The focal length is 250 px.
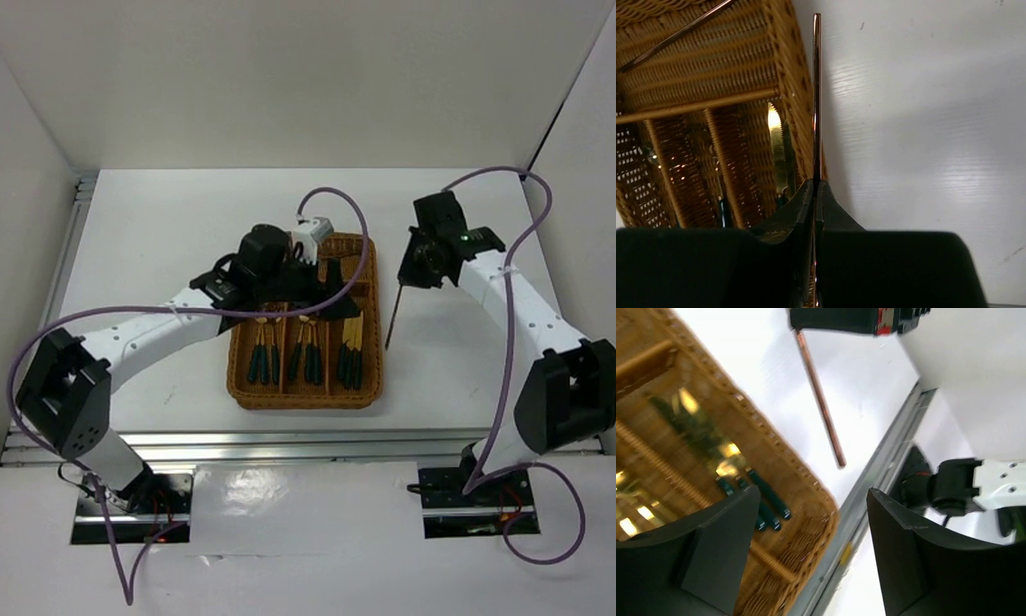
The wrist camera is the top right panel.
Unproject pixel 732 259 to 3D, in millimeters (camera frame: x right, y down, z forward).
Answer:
(-12, 13, 31)

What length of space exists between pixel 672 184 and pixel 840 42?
0.257 m

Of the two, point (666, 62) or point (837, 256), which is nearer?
point (837, 256)

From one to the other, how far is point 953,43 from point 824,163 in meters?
0.179

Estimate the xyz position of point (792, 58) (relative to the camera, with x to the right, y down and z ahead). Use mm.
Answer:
(-30, -83, 221)

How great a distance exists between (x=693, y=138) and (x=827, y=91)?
0.191 metres

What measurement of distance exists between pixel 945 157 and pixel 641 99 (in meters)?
0.390

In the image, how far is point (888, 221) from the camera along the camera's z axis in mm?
305

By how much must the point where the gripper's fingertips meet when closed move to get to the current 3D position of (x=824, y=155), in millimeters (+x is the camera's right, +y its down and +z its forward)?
(4, -15, 150)

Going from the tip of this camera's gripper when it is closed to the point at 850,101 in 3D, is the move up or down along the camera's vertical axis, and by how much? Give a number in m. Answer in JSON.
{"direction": "up", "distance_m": 0.074}

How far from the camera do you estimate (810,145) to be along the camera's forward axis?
9.50 inches

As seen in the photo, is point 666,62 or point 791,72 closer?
point 791,72

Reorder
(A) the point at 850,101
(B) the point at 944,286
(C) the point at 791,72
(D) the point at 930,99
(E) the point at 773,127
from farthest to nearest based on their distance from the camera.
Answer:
(E) the point at 773,127 > (A) the point at 850,101 > (D) the point at 930,99 > (C) the point at 791,72 > (B) the point at 944,286

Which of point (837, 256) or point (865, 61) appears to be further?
point (865, 61)

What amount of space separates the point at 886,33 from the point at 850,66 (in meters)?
0.046

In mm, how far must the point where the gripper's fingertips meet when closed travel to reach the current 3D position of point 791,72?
112

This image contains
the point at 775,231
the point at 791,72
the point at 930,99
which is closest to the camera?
the point at 775,231

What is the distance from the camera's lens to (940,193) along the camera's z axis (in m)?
0.278

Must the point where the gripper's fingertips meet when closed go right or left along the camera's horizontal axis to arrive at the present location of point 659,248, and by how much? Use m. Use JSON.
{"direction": "left", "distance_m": 0.016}

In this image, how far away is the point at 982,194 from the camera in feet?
0.872

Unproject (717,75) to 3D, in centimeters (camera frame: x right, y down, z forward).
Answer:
(-12.9, -9.1, 29.5)

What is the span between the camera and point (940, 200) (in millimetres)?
279

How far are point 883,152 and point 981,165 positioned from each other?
0.329ft

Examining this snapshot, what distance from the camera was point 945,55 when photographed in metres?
0.235

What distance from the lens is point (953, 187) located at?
0.890 ft

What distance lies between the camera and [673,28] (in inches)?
11.41

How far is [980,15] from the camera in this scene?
0.218 metres
